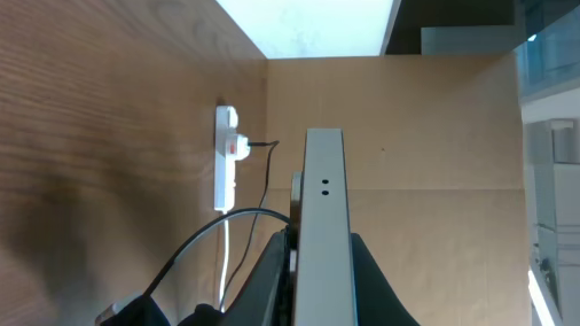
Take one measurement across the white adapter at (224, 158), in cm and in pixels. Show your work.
Real size ≈ 5.7 cm
Edge pixels: (214, 158), (243, 158)
Size in the image = 243 − 214 = 29 px
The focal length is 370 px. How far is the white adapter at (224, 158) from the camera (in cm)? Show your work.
Distance = focal length × real size ÷ size in the image = 370 × 5.7 ÷ 29 = 72.7 cm
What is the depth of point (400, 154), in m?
1.11
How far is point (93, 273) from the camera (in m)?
0.39
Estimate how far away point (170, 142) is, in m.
0.56
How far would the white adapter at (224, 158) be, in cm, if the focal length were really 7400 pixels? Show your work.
Distance = focal length × real size ÷ size in the image = 7400 × 5.7 ÷ 29 = 1454.5 cm
